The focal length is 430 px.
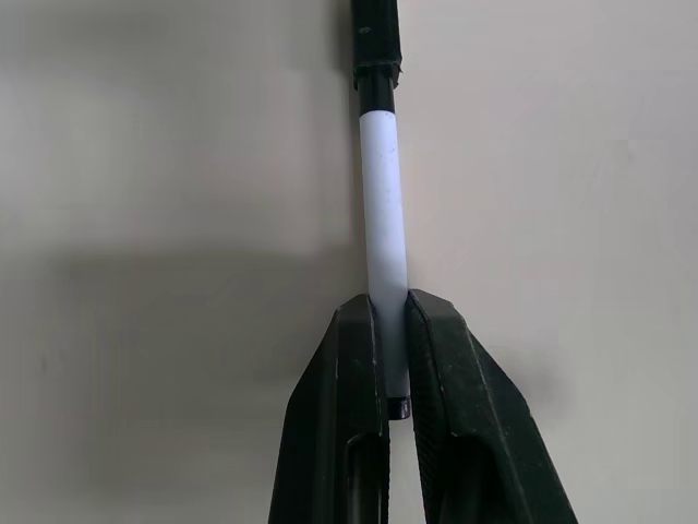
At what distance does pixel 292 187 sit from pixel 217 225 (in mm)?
22

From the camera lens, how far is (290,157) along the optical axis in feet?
0.365

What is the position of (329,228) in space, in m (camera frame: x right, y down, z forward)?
(-0.005, -0.009, 0.111)

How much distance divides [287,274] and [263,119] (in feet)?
0.134

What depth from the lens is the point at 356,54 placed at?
0.102 meters

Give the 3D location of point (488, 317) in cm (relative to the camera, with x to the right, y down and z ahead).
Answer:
(3.6, 1.4, 11.1)

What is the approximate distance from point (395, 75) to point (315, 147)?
0.027 metres

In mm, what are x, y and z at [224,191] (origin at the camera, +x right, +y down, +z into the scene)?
(-32, -19, 110)

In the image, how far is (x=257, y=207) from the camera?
0.110 metres

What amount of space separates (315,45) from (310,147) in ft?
0.092

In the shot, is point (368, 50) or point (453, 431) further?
point (368, 50)

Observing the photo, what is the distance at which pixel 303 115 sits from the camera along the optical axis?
0.113m

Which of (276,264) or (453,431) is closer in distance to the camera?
(453,431)

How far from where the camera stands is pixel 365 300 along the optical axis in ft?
0.296

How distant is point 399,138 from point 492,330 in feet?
0.181

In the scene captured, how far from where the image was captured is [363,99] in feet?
0.342

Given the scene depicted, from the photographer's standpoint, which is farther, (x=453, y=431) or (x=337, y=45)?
(x=337, y=45)

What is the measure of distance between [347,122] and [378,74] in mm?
16

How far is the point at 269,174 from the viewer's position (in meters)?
0.111

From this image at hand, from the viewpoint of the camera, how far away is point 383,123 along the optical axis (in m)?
0.102

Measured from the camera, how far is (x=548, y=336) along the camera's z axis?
11.4cm
